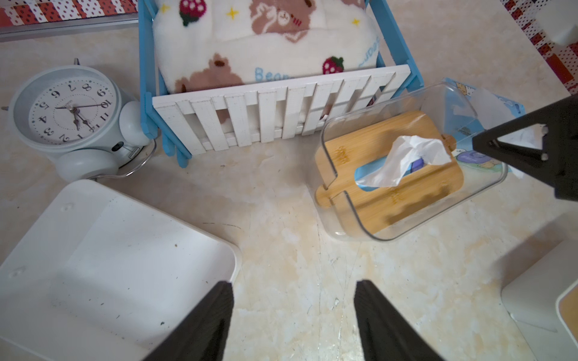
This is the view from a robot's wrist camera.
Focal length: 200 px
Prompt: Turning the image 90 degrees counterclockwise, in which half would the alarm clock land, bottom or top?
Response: bottom

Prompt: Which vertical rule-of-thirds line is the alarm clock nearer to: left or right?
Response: left

